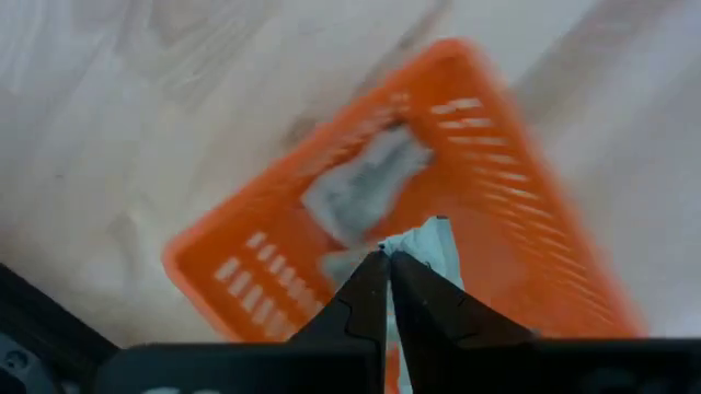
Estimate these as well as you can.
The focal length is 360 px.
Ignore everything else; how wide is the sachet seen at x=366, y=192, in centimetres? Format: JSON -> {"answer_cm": 2.7}
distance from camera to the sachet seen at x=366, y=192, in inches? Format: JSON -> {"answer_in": 6.1}
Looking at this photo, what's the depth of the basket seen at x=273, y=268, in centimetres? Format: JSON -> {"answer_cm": 15.4}
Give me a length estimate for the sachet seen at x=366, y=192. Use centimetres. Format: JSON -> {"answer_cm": 5.7}
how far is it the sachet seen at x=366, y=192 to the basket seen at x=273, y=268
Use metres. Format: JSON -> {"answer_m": 0.052}
